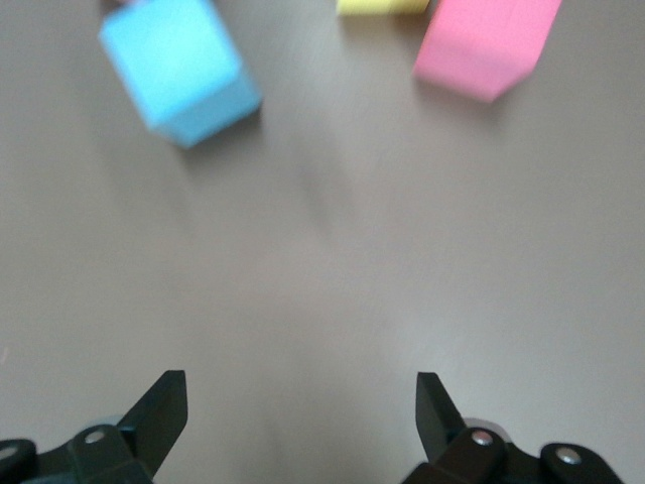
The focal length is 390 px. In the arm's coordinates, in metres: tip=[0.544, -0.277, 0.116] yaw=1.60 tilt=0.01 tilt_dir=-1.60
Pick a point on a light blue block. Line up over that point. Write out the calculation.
Light blue block: pixel (171, 50)
Spot straight below the gripper: (313, 316)
Offset right in the image ~ -0.071 m
Offset up in the image ~ 0.166 m
Image right, in the arm's axes = (cos(yaw), sin(yaw)) = (cos(1.60), sin(1.60)) = (-0.029, 1.000)
Image up, in the arm's axes = (-sin(yaw), cos(yaw)) = (-1.000, -0.029)
Move = offset right * image right + offset up * image up = -0.071 * (-0.029, 1.000) + 0.166 * (-1.000, -0.029) = (-0.164, -0.076) m
Target = tip + move = (0.544, -0.277) + (-0.164, -0.076) = (0.380, -0.353) m
Distance to move = sqrt((-0.164)**2 + (-0.076)**2) = 0.181 m
Already lined up (within 0.02 m)? 0.181 >= 0.02, so no
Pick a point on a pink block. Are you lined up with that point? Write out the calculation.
Pink block: pixel (482, 45)
Spot straight below the gripper: (313, 316)
Offset right in the image ~ 0.098 m
Offset up in the image ~ 0.163 m
Image right, in the arm's axes = (cos(yaw), sin(yaw)) = (cos(1.60), sin(1.60)) = (-0.029, 1.000)
Image up, in the arm's axes = (-sin(yaw), cos(yaw)) = (-1.000, -0.029)
Move = offset right * image right + offset up * image up = 0.098 * (-0.029, 1.000) + 0.163 * (-1.000, -0.029) = (-0.166, 0.093) m
Target = tip + move = (0.544, -0.277) + (-0.166, 0.093) = (0.378, -0.184) m
Distance to move = sqrt((-0.166)**2 + 0.093**2) = 0.190 m
Lined up (within 0.02 m)? 0.190 >= 0.02, so no
